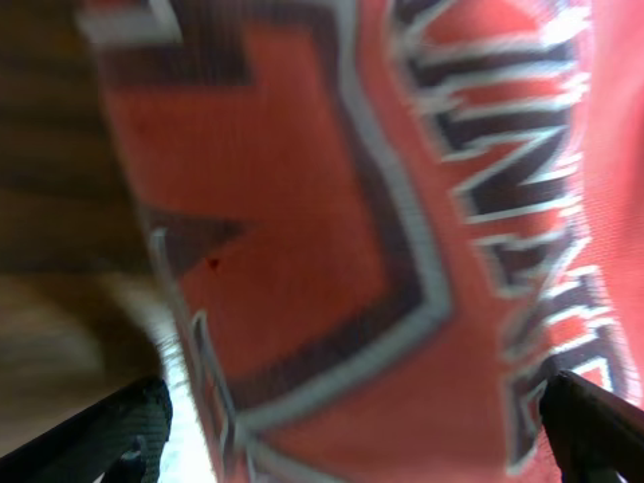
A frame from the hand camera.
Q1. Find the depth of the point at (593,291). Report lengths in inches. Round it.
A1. 5 in

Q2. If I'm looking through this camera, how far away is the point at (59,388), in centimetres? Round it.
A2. 10 cm

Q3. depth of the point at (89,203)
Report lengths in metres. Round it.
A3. 0.09 m

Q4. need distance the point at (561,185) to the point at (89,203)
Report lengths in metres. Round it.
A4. 0.13 m

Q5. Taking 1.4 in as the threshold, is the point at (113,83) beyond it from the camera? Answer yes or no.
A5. yes

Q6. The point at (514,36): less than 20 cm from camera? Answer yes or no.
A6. yes

